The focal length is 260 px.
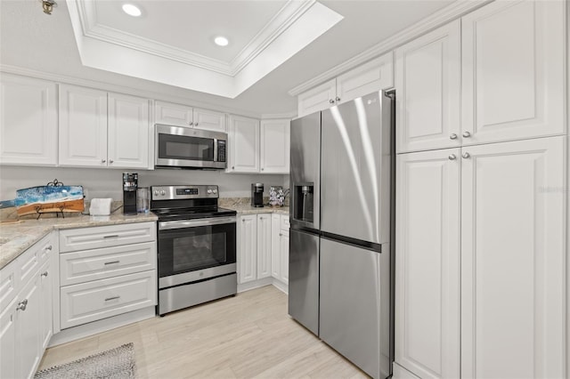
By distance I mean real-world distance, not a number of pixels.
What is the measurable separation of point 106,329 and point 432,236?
265 centimetres

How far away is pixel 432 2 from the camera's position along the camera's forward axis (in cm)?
137

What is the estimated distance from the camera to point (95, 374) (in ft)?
5.62

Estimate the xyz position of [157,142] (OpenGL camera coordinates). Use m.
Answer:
(-1.31, 0.48, -2.69)

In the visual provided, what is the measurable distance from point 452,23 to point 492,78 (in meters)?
0.41

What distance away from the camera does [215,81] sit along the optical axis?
8.80 feet

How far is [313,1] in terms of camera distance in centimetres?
166

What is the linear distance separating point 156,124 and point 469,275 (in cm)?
288

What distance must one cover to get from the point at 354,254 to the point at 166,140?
85.8 inches

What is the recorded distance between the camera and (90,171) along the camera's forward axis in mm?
2670

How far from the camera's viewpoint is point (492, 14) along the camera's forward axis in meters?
1.27

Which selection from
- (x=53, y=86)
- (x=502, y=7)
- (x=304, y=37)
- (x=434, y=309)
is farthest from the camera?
(x=53, y=86)

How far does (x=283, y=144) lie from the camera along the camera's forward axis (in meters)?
3.46

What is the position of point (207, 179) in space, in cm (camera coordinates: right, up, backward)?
(-99, 13, -336)

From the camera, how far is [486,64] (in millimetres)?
1288

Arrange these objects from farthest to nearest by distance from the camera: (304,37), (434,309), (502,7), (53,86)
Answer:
(53,86), (304,37), (434,309), (502,7)

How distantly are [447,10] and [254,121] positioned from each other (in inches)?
94.0

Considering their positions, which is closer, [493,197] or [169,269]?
[493,197]

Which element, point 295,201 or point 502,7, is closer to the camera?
point 502,7

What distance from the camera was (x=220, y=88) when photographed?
271 centimetres

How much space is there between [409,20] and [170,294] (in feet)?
9.36

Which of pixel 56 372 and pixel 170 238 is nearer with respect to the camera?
pixel 56 372

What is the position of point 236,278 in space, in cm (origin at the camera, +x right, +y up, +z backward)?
(-54, -98, -291)
